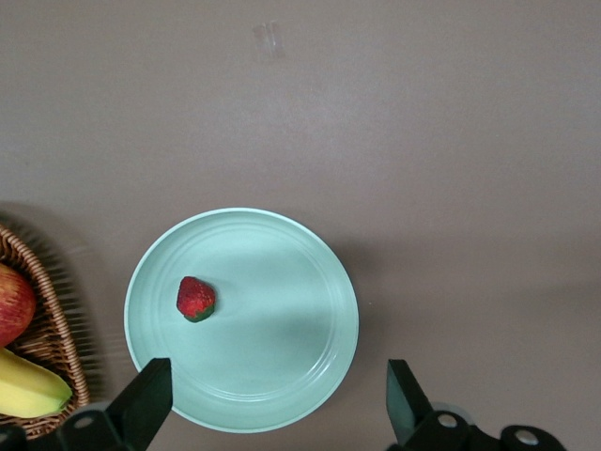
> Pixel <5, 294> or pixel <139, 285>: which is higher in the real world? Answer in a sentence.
The one that's higher is pixel <5, 294>.
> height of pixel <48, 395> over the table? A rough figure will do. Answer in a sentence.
Measured up from the table, pixel <48, 395> is at 47 millimetres.
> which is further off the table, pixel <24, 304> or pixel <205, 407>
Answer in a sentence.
Of pixel <24, 304> and pixel <205, 407>, pixel <24, 304> is higher.
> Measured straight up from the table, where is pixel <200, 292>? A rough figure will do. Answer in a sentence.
Pixel <200, 292> is 24 millimetres above the table.
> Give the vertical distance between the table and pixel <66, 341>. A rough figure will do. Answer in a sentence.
Relative to the table, the height of pixel <66, 341> is 37 millimetres.
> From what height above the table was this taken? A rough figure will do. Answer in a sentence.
The camera is 319 millimetres above the table.
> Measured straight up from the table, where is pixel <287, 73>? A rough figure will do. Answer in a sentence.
Measured up from the table, pixel <287, 73> is at 0 millimetres.
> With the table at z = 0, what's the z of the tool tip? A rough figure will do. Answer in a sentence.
The fingertips are 163 millimetres off the table.
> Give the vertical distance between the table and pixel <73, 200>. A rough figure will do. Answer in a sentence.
Pixel <73, 200> is 0 millimetres above the table.
